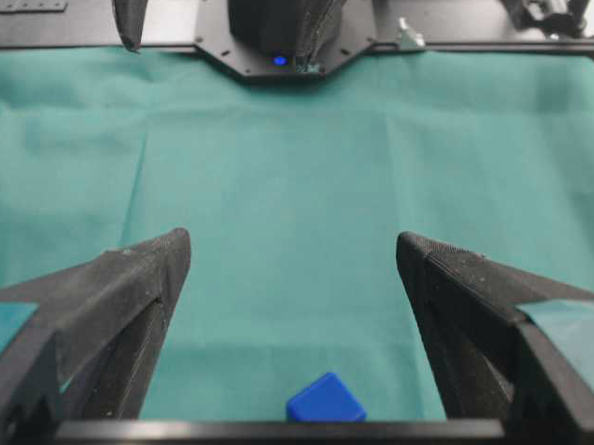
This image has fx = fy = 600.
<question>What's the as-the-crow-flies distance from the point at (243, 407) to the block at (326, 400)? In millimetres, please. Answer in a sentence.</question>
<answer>The vector from the point at (243, 407) to the block at (326, 400) has a length of 70 mm.</answer>
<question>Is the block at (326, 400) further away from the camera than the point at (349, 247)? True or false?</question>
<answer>False</answer>
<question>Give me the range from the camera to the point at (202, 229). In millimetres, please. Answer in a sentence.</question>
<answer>The range from the camera to the point at (202, 229) is 501 mm.</answer>
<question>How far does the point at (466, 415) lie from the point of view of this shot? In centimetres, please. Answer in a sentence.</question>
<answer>From the lens, the point at (466, 415) is about 12.3 cm away.</answer>
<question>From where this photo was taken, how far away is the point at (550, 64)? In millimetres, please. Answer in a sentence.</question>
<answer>The camera is separated from the point at (550, 64) by 635 mm.</answer>
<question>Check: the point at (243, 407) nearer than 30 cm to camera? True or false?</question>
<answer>False</answer>
